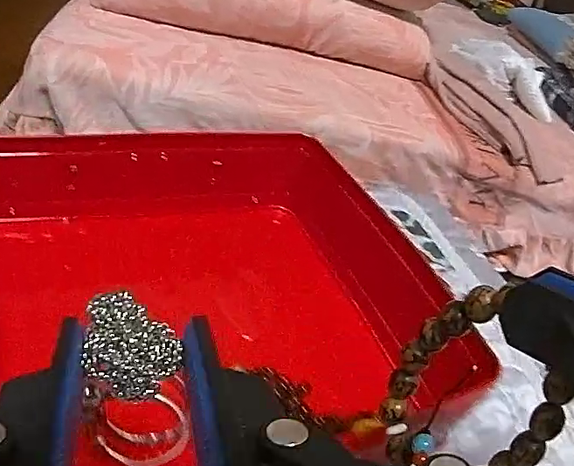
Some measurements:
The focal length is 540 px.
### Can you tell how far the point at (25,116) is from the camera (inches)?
Approximately 27.2 in.

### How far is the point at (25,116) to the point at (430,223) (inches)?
22.4 in or so.

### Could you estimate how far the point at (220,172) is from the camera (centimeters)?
Somewhere near 37.6 cm.

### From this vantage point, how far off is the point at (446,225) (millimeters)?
Somewhere near 491 mm.

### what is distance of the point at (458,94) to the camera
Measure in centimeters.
Around 94.6 cm.

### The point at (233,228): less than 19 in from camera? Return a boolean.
true

